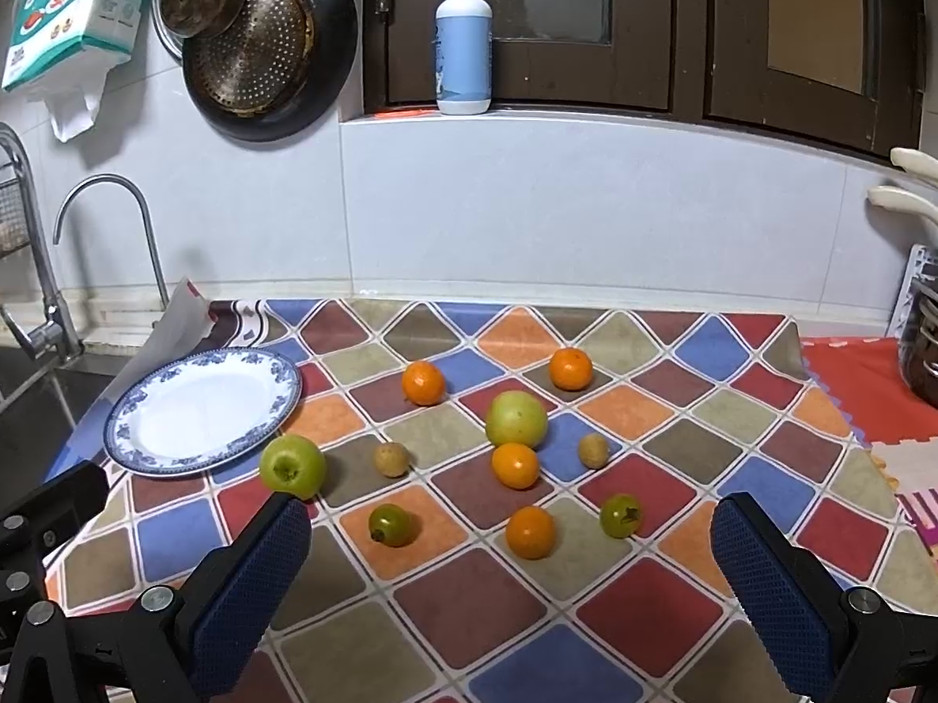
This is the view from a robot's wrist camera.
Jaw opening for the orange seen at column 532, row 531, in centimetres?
3.2 cm
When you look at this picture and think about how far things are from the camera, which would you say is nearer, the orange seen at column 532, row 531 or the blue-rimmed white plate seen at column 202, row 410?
the orange
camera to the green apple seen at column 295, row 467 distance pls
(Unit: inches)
12.3 in
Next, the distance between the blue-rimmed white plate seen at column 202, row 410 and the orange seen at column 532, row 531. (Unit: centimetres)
35.0 cm
